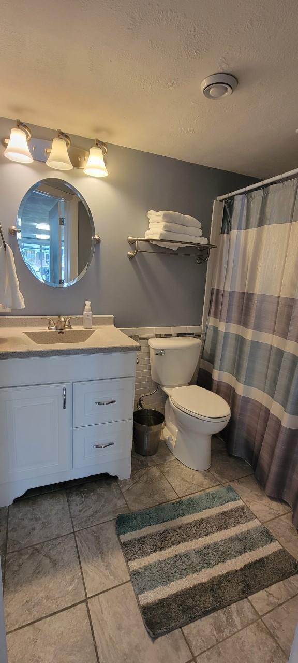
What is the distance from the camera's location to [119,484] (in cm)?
169

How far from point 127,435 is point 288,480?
0.94 metres

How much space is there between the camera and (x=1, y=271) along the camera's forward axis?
1378 mm

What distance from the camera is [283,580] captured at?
122 cm

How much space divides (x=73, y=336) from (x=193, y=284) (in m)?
1.03

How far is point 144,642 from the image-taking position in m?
0.99

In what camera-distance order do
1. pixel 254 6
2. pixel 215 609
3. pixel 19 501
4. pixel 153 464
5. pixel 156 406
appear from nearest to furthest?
pixel 254 6 < pixel 215 609 < pixel 19 501 < pixel 153 464 < pixel 156 406

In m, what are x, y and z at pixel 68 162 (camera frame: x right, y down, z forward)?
(-0.44, -0.93, 1.54)

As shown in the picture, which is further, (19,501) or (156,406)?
(156,406)

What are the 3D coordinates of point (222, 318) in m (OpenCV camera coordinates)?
(0.54, -0.09, 2.06)

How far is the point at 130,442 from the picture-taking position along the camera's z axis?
1.67 m

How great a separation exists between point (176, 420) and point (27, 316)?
3.98ft

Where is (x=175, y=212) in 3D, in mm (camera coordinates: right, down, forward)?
(186, -831, 1952)

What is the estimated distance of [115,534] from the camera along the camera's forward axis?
54.1 inches

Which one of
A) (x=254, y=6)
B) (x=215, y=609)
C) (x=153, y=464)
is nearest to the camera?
(x=254, y=6)

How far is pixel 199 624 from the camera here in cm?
105

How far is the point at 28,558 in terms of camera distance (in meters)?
1.24

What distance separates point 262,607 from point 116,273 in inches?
72.3

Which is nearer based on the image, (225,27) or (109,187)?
(225,27)

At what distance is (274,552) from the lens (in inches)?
52.3

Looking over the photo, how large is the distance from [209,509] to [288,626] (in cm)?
54

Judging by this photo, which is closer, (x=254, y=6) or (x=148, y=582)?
(x=254, y=6)

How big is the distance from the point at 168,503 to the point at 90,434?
0.58m
